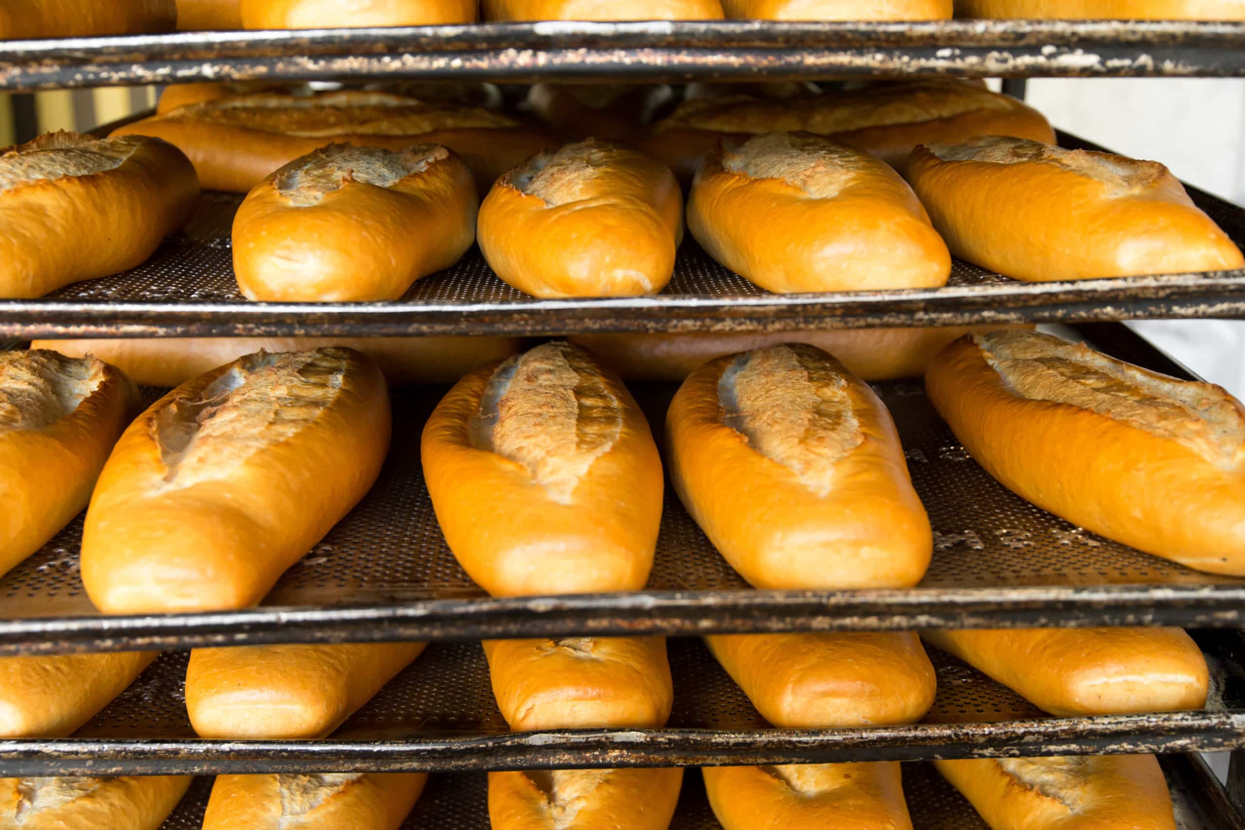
Question: What distance is the crusty bread roll near column 229, row 348 from the camera at?
[A] 1558 mm [B] 396 mm [C] 786 mm [D] 200 mm
Answer: C

Question: Roughly how far is the bread loaf near column 323, row 121 from the crusty bread roll near column 229, row 348 in the actual scene?
[A] 151 mm [B] 83 mm [C] 46 mm
Answer: A

Question: how big is the bread loaf near column 323, row 121 lengthwise
[A] 270 mm [B] 154 mm [C] 471 mm
Answer: A

Question: How much does the crusty bread roll near column 229, row 348 measure along its longest side?
[A] 152 mm [B] 291 mm
Answer: B

Question: Along the viewing direction, how far away is the bread loaf near column 323, row 121?
[A] 1510 mm [B] 801 mm [C] 5371 mm [D] 2848 mm
Answer: B

